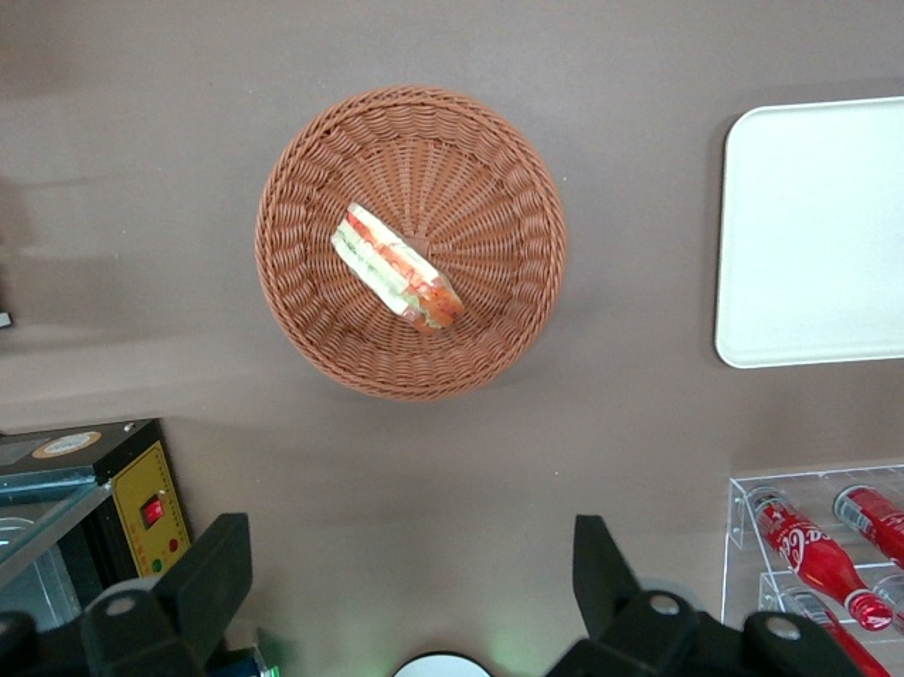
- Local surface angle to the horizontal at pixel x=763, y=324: 0 degrees
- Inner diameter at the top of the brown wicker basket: 27.4 centimeters
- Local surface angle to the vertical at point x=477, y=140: 34 degrees
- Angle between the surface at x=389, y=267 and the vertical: 38 degrees
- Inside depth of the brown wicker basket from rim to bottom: 4.6 centimeters
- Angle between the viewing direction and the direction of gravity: 15 degrees
